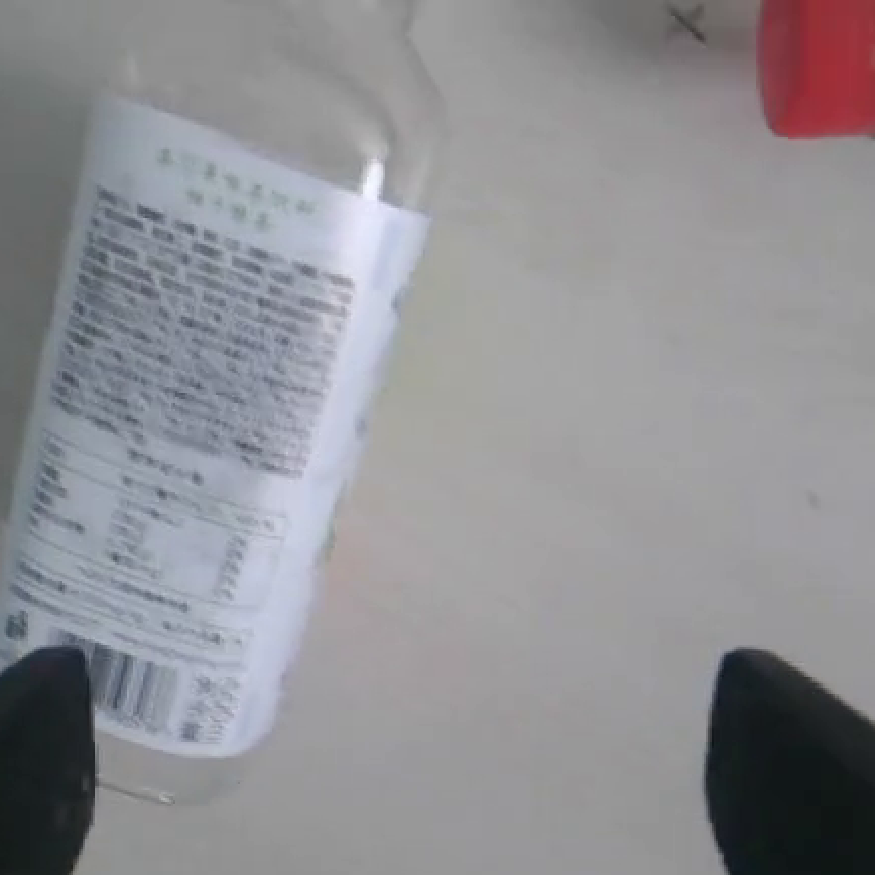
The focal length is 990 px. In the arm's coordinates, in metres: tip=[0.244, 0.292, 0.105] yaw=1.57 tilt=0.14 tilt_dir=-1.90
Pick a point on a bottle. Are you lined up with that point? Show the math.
Bottle: at (251, 222)
Going straight down, the gripper lands at: (468, 434)
Error right in the image ≈ -0.035 m
Error up in the image ≈ 0.053 m
Image right, in the arm's axes = (cos(yaw), sin(yaw)) = (cos(1.57), sin(1.57)) = (0.001, 1.000)
Image up, in the arm's axes = (-sin(yaw), cos(yaw)) = (-1.000, 0.001)
Move = error right × image right + error up × image up = -0.035 × (0.001, 1.000) + 0.053 × (-1.000, 0.001) = (-0.053, -0.035) m
Goal = tip + move = (0.244, 0.292) + (-0.053, -0.035) = (0.191, 0.257) m
Length of the move = √((-0.053)² + (-0.035)²) = 0.064 m
Lined up (within 0.02 m)? 0.064 ≥ 0.02, so no
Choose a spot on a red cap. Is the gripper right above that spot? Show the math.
Red cap: at (833, 55)
Going straight down, the gripper lands at: (468, 434)
Error right in the image ≈ 0.060 m
Error up in the image ≈ 0.081 m
Image right, in the arm's axes = (cos(yaw), sin(yaw)) = (cos(1.57), sin(1.57)) = (0.001, 1.000)
Image up, in the arm's axes = (-sin(yaw), cos(yaw)) = (-1.000, 0.001)
Move = error right × image right + error up × image up = 0.060 × (0.001, 1.000) + 0.081 × (-1.000, 0.001) = (-0.081, 0.060) m
Goal = tip + move = (0.244, 0.292) + (-0.081, 0.060) = (0.163, 0.352) m
Length of the move = √((-0.081)² + 0.060²) = 0.101 m
Lined up (within 0.02 m)? 0.101 ≥ 0.02, so no
